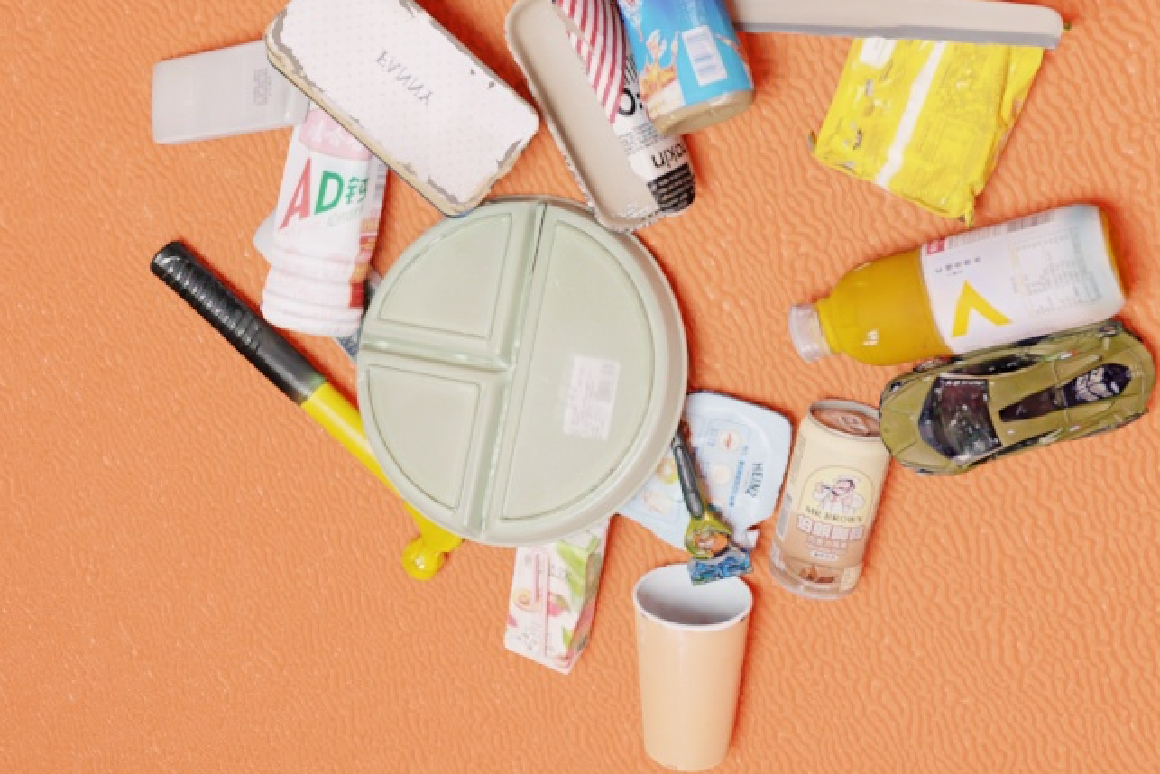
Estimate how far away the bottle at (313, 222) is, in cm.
108.7
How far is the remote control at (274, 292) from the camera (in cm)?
114.8
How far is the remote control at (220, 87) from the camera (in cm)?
110.4
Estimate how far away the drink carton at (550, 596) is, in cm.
112.1
